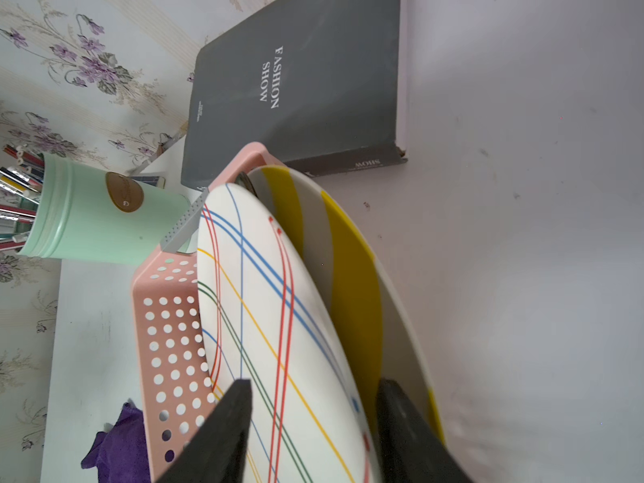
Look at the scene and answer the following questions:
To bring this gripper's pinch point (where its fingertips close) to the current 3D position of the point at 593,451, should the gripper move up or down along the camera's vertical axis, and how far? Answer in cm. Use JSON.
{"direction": "down", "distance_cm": 5.4}

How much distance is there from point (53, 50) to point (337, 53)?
0.380 meters

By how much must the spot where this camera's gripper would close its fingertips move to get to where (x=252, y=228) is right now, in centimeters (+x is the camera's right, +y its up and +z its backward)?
(-3.2, 5.7, -4.5)

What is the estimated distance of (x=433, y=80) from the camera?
0.226m

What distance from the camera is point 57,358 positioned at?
1.900 feet

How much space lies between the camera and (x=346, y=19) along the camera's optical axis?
0.752 feet

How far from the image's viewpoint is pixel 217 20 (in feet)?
1.094

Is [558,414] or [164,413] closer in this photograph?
[558,414]

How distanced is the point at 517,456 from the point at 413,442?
16.1 centimetres

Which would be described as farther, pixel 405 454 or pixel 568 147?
pixel 568 147

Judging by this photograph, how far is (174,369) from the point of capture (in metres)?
0.271

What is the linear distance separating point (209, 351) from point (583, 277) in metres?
0.297

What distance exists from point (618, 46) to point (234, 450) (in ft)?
0.902

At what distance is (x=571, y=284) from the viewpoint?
0.166 meters

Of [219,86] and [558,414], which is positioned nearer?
[558,414]

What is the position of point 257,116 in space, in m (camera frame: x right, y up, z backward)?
(-0.066, 0.118, -0.272)

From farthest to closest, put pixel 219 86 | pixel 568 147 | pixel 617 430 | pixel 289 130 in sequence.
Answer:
pixel 219 86 > pixel 289 130 > pixel 568 147 > pixel 617 430

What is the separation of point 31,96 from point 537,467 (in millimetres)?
674

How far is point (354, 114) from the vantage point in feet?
0.699

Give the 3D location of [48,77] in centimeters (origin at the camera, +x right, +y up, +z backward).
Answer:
(-38.1, 21.3, -35.6)

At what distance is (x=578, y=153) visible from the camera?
173 millimetres

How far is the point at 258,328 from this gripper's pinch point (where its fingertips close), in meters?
0.059

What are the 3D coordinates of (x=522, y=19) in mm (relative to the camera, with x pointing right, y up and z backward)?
(142, 148, -199)

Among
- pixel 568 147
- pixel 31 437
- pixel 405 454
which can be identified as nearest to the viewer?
pixel 405 454

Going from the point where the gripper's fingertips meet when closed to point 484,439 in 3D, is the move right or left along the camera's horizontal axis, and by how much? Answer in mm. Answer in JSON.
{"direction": "right", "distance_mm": 106}

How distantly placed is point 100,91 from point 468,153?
1.636 feet

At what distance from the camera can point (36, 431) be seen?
57.9cm
